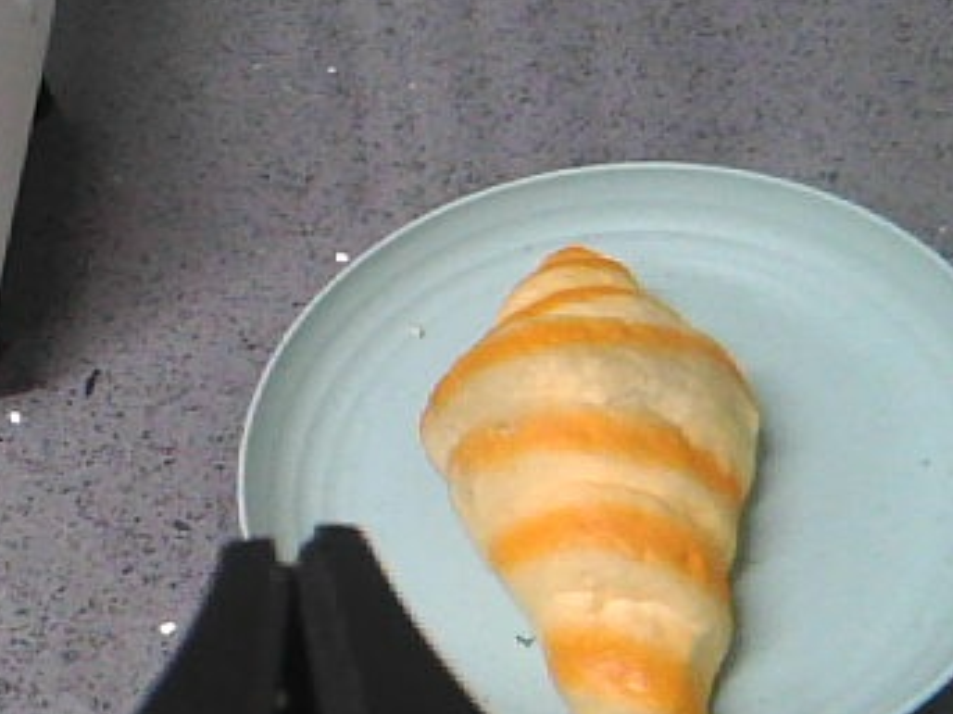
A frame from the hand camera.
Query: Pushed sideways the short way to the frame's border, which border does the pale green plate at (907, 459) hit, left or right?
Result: right
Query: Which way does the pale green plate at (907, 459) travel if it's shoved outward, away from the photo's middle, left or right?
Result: right
